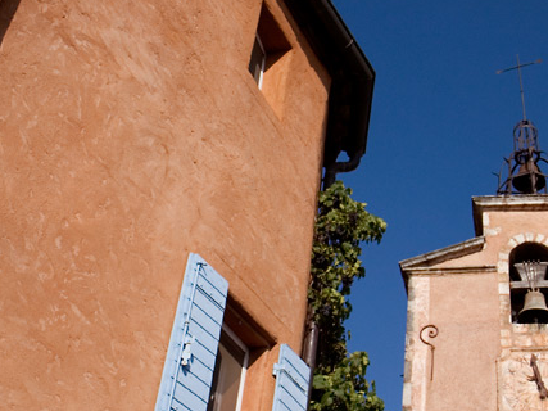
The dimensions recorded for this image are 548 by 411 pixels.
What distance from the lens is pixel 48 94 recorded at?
4.57 metres

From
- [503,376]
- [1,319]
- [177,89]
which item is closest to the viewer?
[1,319]

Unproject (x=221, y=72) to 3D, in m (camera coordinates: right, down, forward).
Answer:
(-0.32, -0.80, 6.06)

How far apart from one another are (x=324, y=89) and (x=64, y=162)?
352 cm

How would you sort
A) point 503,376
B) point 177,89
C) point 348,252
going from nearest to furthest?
point 177,89 < point 348,252 < point 503,376

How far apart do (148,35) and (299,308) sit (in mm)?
2076

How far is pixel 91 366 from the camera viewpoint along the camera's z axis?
447 centimetres

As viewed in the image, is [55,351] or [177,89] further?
[177,89]

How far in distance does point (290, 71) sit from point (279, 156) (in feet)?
2.67

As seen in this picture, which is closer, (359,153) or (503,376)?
(359,153)

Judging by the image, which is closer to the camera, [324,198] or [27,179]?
[27,179]

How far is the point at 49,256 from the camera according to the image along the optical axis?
4.38 meters

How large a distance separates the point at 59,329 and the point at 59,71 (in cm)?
120

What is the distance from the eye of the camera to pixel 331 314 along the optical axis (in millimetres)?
7034

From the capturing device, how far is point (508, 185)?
17167mm

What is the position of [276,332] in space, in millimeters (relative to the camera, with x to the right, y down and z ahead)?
(15, 756, 6069)

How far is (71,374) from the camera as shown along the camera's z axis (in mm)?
4336

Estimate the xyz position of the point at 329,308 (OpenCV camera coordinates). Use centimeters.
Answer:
(38, 71, 702)

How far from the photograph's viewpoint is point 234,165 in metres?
5.99

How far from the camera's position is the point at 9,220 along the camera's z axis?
4.20m

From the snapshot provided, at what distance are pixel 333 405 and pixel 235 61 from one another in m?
2.34

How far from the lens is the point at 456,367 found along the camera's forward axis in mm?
13685

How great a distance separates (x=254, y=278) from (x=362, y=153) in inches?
111
